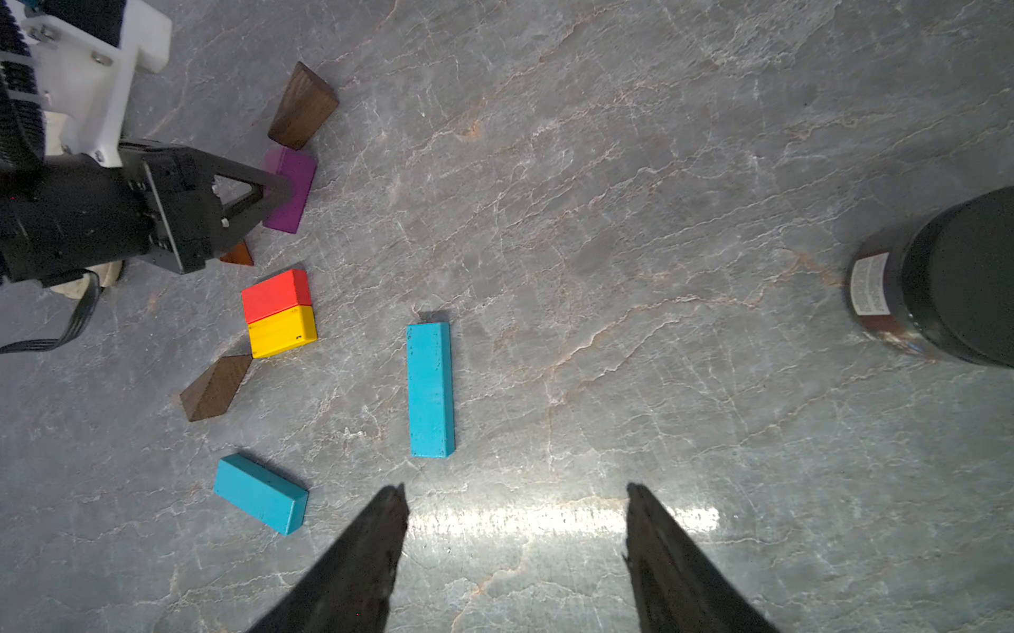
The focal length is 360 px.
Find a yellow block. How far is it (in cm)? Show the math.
Position in the image: (283, 331)
Endpoints: (275, 313), (289, 350)
Size in pixels = √((289 − 275)² + (350 − 313)²) = 40 px
Actual size ≈ 3.1 cm
Distance from the camera = focal length × actual size / size in pixels = 360 × 3.1 / 40 = 27.9 cm
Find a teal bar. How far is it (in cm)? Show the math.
Position in the image: (428, 337)
Endpoints: (408, 391), (451, 389)
Size in pixels = √((451 − 408)² + (391 − 389)²) = 43 px
Actual size ≈ 3.2 cm
Distance from the camera = focal length × actual size / size in pixels = 360 × 3.2 / 43 = 26.8 cm
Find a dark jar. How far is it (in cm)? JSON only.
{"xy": [927, 313], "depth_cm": 15.1}
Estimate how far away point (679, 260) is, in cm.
22.9
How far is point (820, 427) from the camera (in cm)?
20.5
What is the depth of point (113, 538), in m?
0.368
